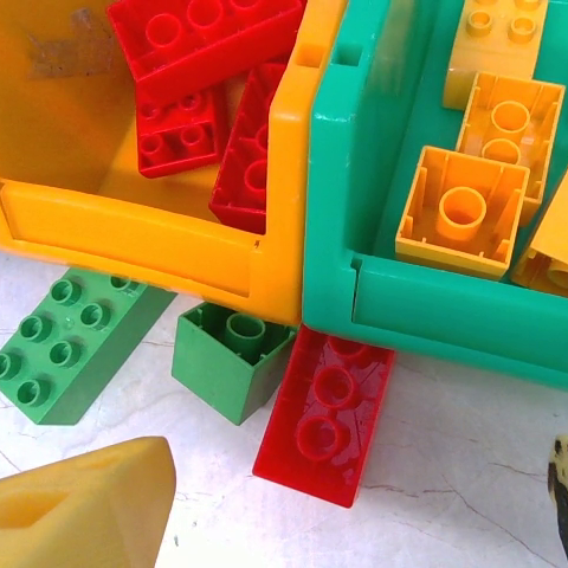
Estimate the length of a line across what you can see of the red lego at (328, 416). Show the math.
Real size ≈ 3.2 cm
Edge pixels: (276, 400), (374, 431)
Size in the image = sqrt((374 - 276)^2 + (431 - 400)^2) = 103 px
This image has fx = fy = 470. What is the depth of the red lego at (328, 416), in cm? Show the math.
Distance from the camera = focal length * real size / size in the image = 470 * 3.2 / 103 = 14.6 cm
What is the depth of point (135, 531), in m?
0.079
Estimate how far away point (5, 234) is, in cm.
15.7
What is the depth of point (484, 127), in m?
0.167
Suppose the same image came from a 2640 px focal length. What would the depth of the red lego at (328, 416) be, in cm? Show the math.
Distance from the camera = focal length * real size / size in the image = 2640 * 3.2 / 103 = 82.0 cm
